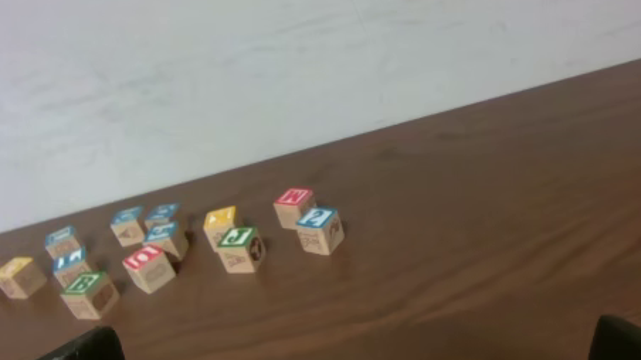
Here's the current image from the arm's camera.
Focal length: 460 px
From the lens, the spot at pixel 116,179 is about 62.9 cm away.
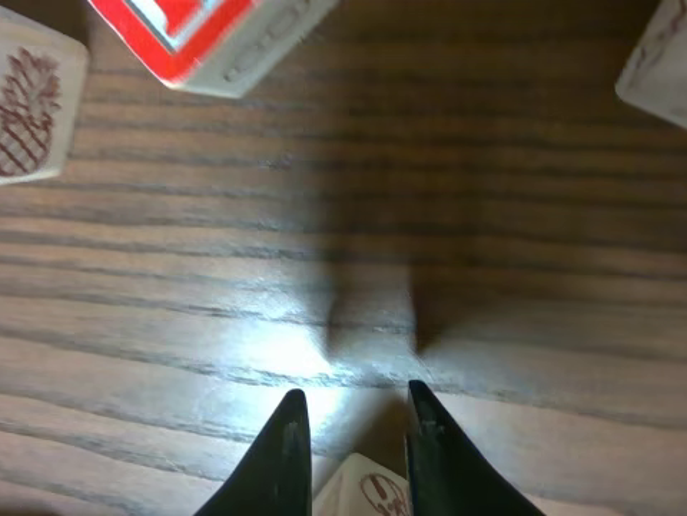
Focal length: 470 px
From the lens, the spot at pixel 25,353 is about 12.0 cm away.
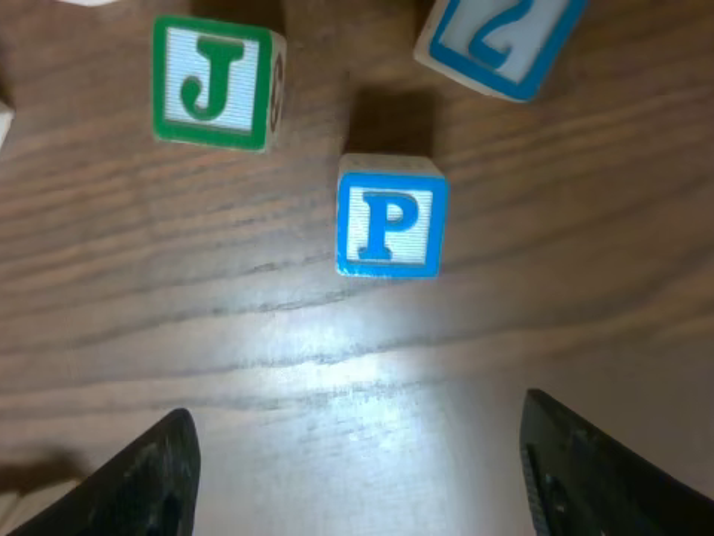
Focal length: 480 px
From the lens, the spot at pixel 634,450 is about 20.9 cm away.
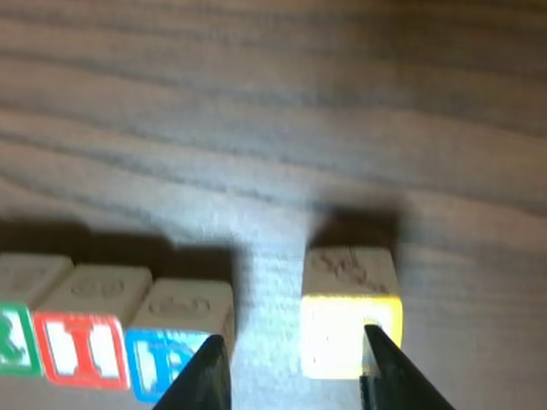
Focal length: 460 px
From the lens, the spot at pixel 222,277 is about 17.1 cm away.
